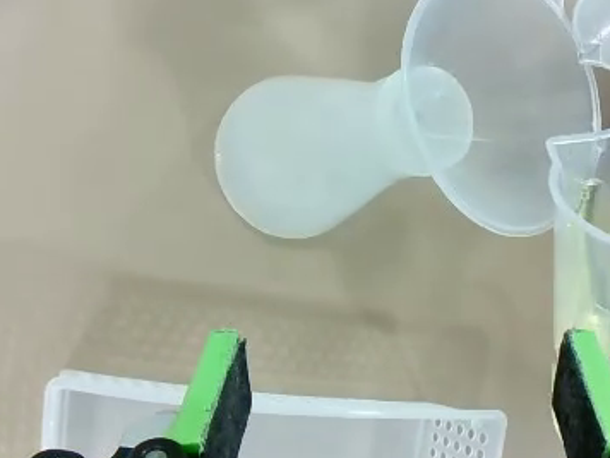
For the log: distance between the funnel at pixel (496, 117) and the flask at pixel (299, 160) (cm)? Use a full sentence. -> distance from the funnel at pixel (496, 117) to the flask at pixel (299, 160) is roughly 15.8 cm
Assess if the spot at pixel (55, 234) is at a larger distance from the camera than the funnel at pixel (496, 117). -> Yes
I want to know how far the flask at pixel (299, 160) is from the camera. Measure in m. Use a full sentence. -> From where the picture was taken, the flask at pixel (299, 160) is about 0.391 m away.
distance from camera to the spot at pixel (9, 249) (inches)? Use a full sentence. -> The distance from the camera to the spot at pixel (9, 249) is 13.3 in.
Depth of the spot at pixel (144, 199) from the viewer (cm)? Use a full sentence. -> The distance from the camera to the spot at pixel (144, 199) is 37.0 cm.
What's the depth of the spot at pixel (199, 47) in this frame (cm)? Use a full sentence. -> The camera sees the spot at pixel (199, 47) at a depth of 38.4 cm.
